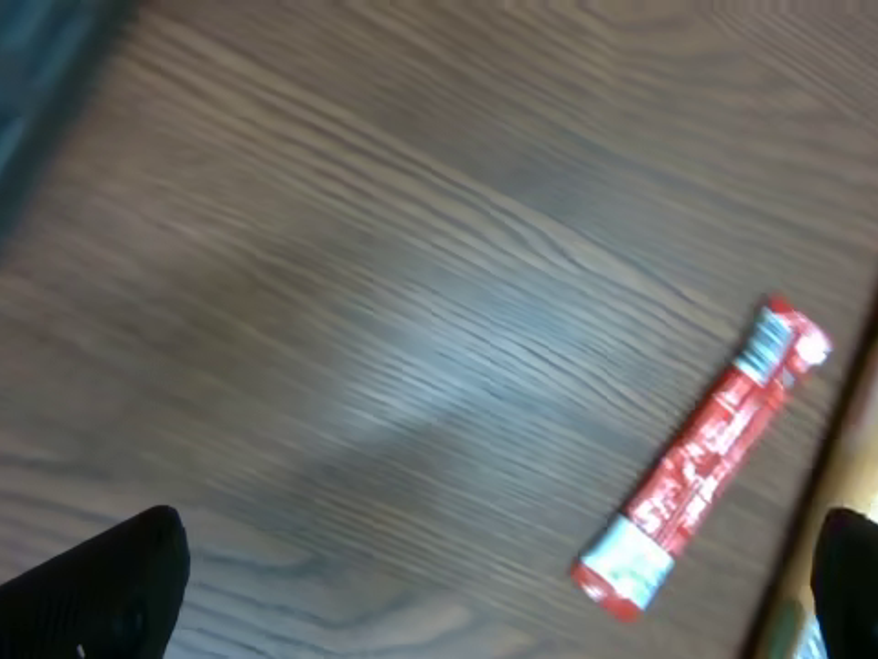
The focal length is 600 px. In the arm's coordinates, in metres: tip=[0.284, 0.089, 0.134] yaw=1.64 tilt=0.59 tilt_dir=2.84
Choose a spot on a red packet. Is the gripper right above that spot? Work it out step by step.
Red packet: pixel (622, 566)
Spot straight below the gripper: (403, 448)
Offset right in the image ≈ 0.089 m
Offset up in the image ≈ -0.048 m
Image right, in the arm's axes = (cos(yaw), sin(yaw)) = (cos(1.64), sin(1.64)) = (-0.069, 0.998)
Image up, in the arm's axes = (-sin(yaw), cos(yaw)) = (-0.998, -0.069)
Move = offset right × image right + offset up × image up = 0.089 × (-0.069, 0.998) + (-0.048) × (-0.998, -0.069) = (0.042, 0.092) m
New position = tip + move = (0.284, 0.089) + (0.042, 0.092) = (0.326, 0.181) m
Distance to move = √(0.042² + 0.092²) = 0.101 m
Lined up (within 0.02 m)? 0.101 ≥ 0.02, so no
